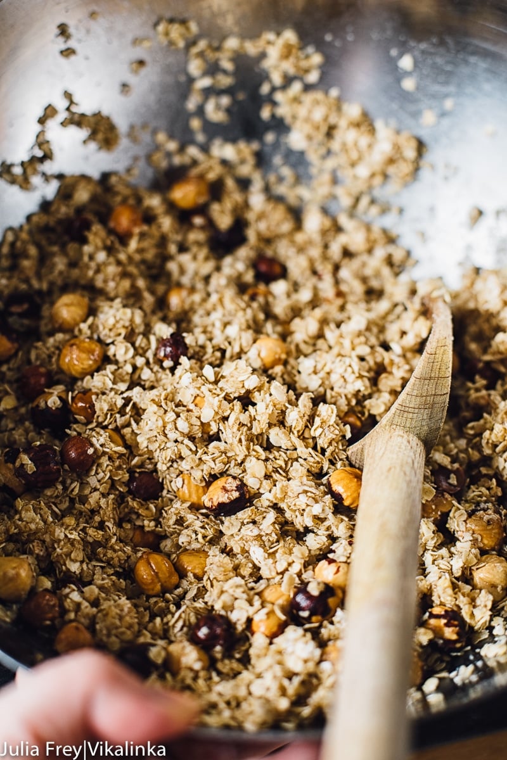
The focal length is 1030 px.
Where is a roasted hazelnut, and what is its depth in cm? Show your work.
Pixel: (314, 601)
Edge pixels: (291, 611), (339, 590)
Size in pixels = √((339 - 291)² + (611 - 590)²) = 52 px
True size ≈ 1.5 cm
Distance from the camera = focal length · true size / size in pixels = 1030 · 1.5 / 52 = 29.7 cm
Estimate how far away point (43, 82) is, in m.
0.37
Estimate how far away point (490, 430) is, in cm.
34.3
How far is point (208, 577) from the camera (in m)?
0.31
